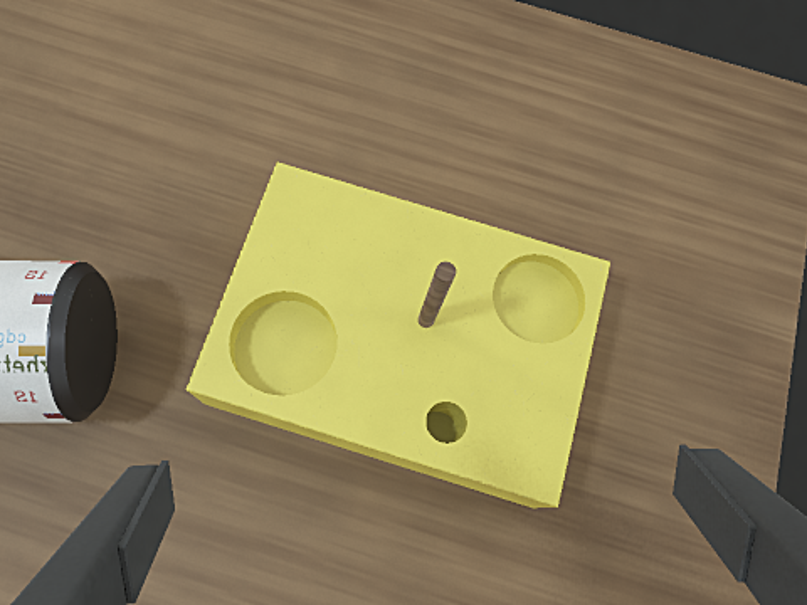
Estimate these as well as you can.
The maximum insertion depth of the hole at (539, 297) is 0.9 cm.
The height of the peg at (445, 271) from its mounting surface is 6.0 cm.
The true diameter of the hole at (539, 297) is 4.0 cm.
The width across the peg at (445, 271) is 0.7 cm.
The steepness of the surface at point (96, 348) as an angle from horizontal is 90 deg.
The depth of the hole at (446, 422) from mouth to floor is 2.9 cm.
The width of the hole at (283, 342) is 4.4 cm.
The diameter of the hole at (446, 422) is 1.7 cm.
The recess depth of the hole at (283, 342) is 1.3 cm.
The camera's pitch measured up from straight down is 18 deg.
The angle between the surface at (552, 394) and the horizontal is 0 deg.
